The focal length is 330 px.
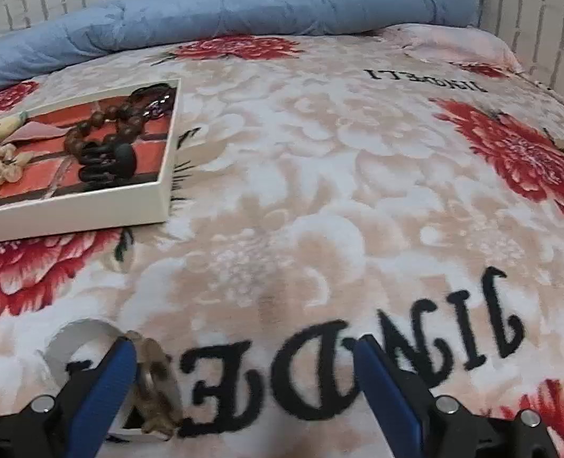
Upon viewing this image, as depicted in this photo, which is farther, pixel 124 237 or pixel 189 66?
pixel 189 66

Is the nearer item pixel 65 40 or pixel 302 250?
pixel 302 250

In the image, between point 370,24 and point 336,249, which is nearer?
point 336,249

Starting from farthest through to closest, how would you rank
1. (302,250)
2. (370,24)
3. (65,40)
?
(370,24) → (65,40) → (302,250)

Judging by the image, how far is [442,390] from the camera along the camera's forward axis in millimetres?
134

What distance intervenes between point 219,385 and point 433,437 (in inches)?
4.19

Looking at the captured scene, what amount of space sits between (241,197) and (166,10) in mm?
677

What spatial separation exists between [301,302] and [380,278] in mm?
50

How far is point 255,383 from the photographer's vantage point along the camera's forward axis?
0.466 ft

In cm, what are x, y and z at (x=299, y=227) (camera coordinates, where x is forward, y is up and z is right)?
(21.6, 0.1, 1.2)

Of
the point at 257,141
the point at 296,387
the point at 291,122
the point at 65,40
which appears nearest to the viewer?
the point at 296,387

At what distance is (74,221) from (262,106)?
9.41 inches

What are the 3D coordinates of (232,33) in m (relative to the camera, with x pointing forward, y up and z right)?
(0.682, 0.476, -0.105)

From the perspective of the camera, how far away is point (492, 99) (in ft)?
1.609

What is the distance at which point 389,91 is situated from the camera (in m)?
0.428

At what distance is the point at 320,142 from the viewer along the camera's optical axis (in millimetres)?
296

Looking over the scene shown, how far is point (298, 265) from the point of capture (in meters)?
0.192

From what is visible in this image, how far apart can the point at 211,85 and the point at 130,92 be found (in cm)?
11.1

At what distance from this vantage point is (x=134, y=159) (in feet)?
0.816

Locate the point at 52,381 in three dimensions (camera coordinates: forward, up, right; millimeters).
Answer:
(116, -73, -109)

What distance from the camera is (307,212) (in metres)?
0.226

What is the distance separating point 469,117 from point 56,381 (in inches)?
20.82

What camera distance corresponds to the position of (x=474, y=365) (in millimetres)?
143
